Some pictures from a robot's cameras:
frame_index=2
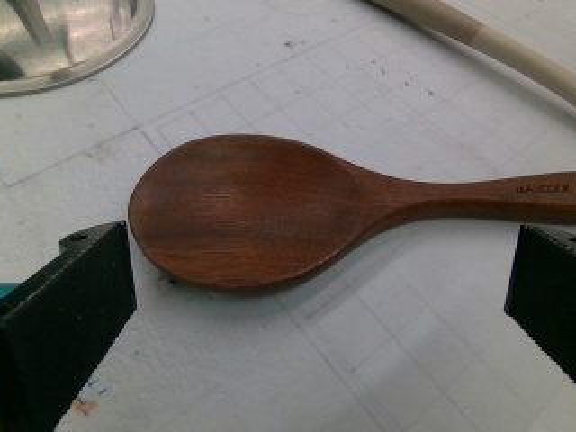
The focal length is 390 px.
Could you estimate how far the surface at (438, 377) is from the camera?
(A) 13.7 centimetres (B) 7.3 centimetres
A
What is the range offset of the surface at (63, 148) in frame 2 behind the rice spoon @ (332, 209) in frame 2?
2.5 centimetres
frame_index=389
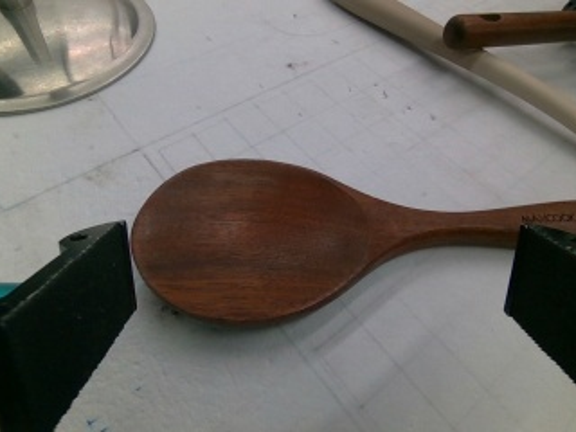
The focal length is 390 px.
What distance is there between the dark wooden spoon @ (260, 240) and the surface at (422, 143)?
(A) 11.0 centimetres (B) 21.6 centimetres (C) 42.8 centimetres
A
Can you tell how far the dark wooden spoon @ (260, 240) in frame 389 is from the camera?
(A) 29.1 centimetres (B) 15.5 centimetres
B
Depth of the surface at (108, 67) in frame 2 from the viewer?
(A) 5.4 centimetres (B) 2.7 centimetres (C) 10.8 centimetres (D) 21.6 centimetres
D
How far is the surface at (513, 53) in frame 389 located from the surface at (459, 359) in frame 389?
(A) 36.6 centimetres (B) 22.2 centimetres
B
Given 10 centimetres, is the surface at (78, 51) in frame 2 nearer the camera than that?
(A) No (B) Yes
A
